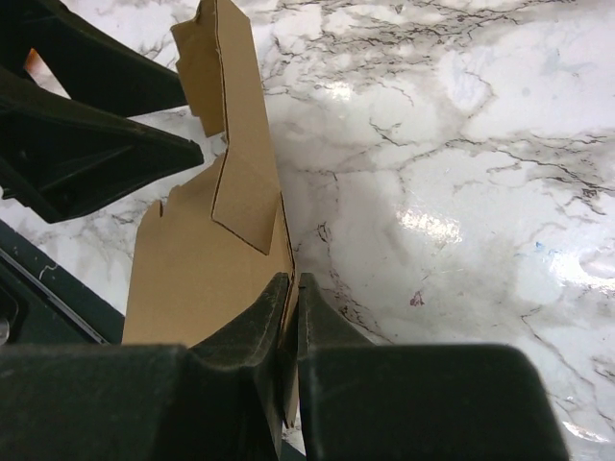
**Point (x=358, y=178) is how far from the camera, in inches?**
Close to 9.1 inches.

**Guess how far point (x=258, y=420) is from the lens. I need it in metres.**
Roughly 0.070 metres.

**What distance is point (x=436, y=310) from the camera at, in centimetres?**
It's 19.6 centimetres away.

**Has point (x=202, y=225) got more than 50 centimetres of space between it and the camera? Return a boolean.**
false

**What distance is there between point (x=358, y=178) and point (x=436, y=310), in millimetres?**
Close to 89 millimetres.

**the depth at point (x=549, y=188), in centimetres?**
Approximately 18.3 centimetres.

